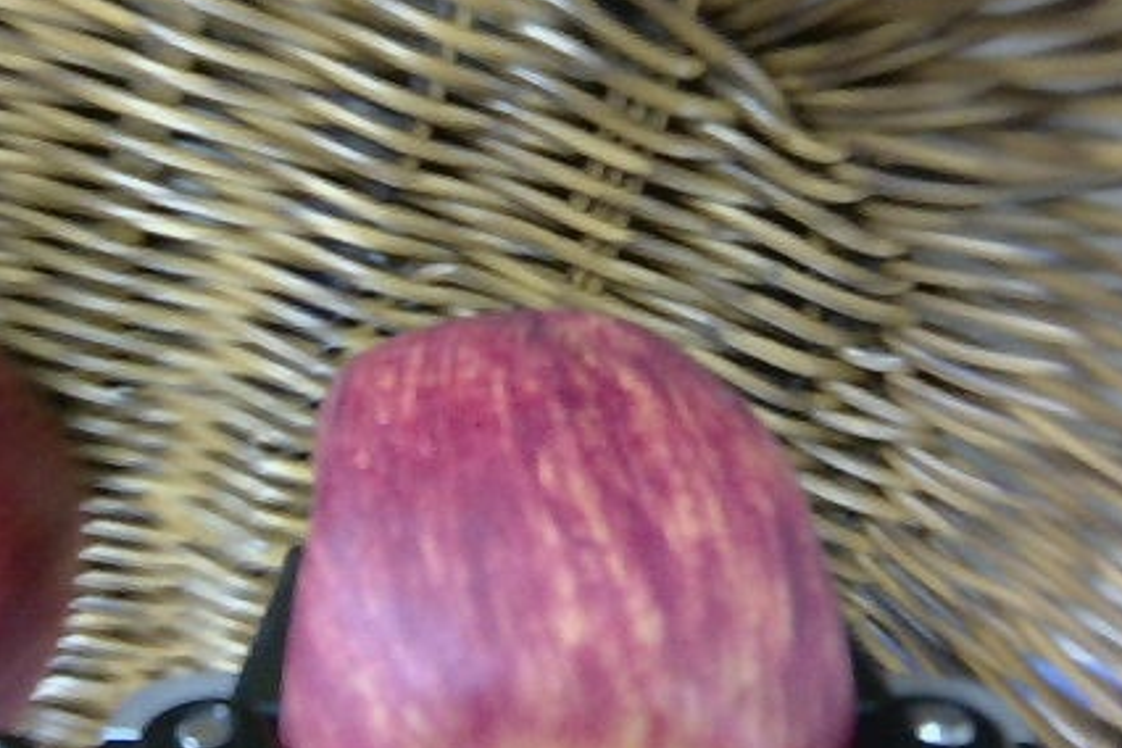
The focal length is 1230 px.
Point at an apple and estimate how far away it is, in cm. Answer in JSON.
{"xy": [564, 638], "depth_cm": 10.5}
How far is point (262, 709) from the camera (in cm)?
11.2
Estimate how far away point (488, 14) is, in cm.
15.9
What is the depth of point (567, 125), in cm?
16.6
